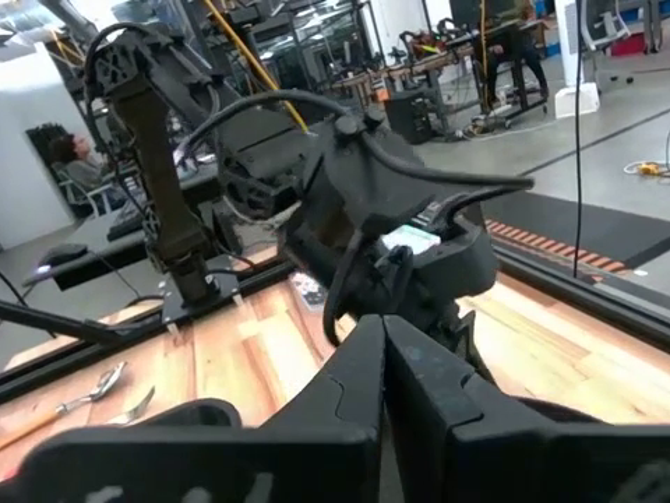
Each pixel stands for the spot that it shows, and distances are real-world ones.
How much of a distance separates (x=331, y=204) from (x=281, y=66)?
483.3 cm

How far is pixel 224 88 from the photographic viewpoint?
381 millimetres

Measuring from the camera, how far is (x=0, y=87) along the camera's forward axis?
15.991 ft

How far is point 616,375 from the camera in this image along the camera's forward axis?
0.357 metres

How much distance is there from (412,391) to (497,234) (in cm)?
249.4

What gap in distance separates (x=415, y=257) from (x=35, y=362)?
2.118ft

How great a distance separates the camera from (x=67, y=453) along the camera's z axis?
0.034m

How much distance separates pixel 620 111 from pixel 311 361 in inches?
167.30

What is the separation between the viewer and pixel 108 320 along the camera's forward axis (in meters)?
0.781

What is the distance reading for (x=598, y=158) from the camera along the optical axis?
297.4 centimetres

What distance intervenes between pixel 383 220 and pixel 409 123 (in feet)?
15.801

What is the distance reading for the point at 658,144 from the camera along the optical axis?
2.867 meters

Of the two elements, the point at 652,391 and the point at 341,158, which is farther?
the point at 652,391

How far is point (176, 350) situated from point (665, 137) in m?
3.431

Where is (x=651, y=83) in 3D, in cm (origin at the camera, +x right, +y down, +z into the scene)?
(296.7, -157.7, 416.5)

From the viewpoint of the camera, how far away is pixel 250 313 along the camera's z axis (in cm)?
65.8

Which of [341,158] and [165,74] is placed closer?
[341,158]

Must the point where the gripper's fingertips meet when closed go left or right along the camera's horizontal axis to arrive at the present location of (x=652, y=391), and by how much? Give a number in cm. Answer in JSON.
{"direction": "right", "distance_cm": 22.8}

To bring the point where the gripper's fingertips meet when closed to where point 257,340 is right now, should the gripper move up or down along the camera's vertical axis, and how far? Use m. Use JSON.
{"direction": "down", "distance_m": 0.095}

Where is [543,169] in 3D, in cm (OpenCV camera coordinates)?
(143.9, -56.2, 308.6)

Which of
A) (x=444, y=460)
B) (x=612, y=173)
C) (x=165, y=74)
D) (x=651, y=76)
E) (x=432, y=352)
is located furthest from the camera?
(x=651, y=76)

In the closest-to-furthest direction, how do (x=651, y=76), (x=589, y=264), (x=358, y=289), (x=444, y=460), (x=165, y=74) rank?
(x=444, y=460), (x=358, y=289), (x=165, y=74), (x=589, y=264), (x=651, y=76)

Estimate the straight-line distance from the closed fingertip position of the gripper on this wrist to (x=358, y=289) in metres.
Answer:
0.201

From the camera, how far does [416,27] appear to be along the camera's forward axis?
16.028ft

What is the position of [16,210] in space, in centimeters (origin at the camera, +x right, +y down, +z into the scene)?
(-368.0, -47.5, 522.9)

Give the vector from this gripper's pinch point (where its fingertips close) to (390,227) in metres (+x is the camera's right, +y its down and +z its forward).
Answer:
(0.020, -0.033, 0.153)

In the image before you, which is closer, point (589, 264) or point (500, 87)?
point (589, 264)
